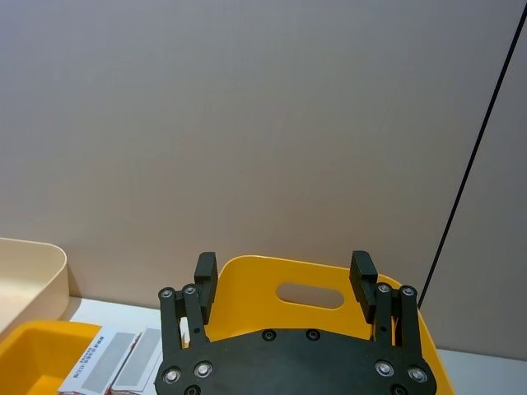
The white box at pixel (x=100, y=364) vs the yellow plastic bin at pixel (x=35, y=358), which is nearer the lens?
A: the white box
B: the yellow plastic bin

A: the white box

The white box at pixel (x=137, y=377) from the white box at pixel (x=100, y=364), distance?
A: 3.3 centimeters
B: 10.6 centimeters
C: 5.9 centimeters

A: 3.3 centimeters

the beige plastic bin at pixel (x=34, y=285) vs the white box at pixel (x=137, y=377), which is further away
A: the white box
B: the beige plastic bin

B: the beige plastic bin

